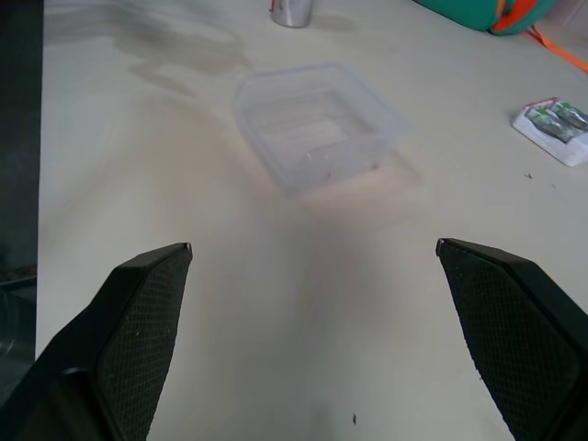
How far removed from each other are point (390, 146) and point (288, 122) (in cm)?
9.0

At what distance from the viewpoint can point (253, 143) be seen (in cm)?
28.8

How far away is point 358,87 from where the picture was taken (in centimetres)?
37.0

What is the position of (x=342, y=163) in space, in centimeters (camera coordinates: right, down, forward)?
(4.1, -4.7, 29.1)

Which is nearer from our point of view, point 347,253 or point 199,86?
point 347,253

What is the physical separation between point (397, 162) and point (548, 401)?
0.259m

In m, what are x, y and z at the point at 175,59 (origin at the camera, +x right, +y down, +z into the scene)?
(-0.113, -0.160, 0.355)

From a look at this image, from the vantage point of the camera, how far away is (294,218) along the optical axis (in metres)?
0.245

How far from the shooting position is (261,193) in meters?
0.255

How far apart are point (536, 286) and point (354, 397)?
0.129m

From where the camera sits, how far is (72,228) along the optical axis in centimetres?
21.5

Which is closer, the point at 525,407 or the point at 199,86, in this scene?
the point at 525,407

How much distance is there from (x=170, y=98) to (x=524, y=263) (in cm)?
30.4

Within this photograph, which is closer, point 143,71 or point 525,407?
point 525,407

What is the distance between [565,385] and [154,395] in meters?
0.074

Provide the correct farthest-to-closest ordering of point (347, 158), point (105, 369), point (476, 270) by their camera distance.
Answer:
point (347, 158) > point (476, 270) > point (105, 369)

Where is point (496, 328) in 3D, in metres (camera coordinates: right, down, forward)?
(0.043, 0.022, 0.076)

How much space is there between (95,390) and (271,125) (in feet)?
0.900

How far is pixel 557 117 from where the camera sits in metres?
0.356

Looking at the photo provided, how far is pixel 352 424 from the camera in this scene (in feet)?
0.547

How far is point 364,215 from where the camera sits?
10.15 inches

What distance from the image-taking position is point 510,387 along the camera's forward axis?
0.233 ft

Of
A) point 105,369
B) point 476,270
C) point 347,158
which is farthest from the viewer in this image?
point 347,158
